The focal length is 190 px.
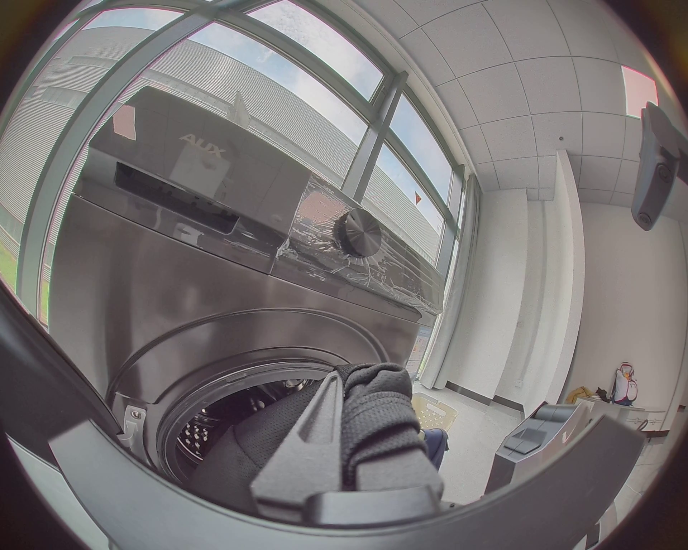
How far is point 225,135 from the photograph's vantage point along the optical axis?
0.127 meters

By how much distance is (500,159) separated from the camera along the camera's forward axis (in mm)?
1623

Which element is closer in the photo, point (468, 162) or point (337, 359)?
point (337, 359)

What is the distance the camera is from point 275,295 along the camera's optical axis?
17.7cm

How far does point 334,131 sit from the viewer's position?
1.059 m

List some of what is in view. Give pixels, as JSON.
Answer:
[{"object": "garment", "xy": [379, 422]}]

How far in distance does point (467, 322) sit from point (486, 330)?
0.243m

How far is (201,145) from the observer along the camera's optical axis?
114 mm

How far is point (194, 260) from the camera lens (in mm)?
129

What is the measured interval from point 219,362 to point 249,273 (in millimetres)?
99

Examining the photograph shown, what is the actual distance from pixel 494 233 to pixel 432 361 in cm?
182.0

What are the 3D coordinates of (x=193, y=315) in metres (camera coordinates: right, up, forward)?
(-0.132, -0.037, 0.134)

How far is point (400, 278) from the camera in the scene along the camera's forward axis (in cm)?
28.3

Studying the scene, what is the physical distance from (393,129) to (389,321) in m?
1.650

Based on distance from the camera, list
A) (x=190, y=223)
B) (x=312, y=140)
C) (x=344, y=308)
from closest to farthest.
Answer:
(x=190, y=223) → (x=344, y=308) → (x=312, y=140)

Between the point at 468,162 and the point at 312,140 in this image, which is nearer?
the point at 312,140

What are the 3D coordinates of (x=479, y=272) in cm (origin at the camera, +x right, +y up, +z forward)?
(168.7, 1.9, 199.2)

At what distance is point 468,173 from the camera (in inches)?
83.34
